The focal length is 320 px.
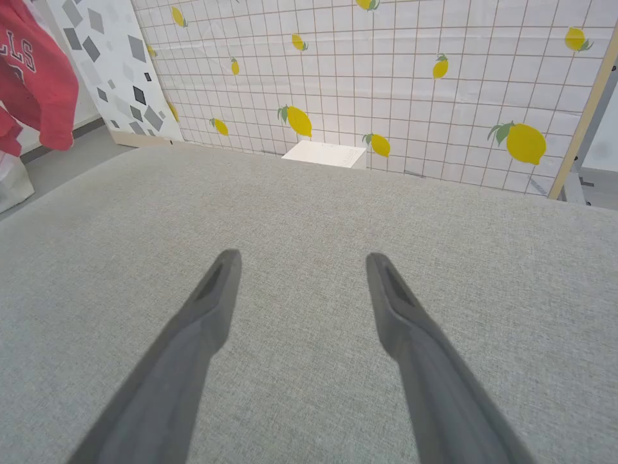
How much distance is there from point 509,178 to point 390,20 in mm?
461

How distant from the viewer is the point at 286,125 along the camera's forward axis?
39.33 inches

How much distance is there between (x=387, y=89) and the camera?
31.14 inches

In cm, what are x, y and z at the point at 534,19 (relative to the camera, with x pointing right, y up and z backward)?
(41.7, 39.3, -58.6)

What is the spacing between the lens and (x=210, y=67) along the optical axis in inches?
39.30

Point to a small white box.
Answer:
(324, 155)

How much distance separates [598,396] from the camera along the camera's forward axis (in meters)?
0.174

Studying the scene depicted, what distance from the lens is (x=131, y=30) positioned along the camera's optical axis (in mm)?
1053

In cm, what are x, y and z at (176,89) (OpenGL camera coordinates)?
(-48.3, 52.2, -113.1)

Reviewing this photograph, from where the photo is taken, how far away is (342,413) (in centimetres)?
18.1

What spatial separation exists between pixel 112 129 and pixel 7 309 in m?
1.528

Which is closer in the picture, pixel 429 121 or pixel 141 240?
pixel 141 240

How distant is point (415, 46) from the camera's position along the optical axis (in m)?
0.706

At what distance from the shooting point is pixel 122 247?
31.9cm

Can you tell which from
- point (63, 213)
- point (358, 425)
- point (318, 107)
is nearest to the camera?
point (358, 425)

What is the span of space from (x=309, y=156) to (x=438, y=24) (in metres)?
0.425

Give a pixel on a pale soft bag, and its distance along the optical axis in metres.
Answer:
(3,194), 1.204 metres

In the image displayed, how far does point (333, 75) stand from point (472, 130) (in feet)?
1.207

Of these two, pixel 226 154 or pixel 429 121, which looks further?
pixel 429 121
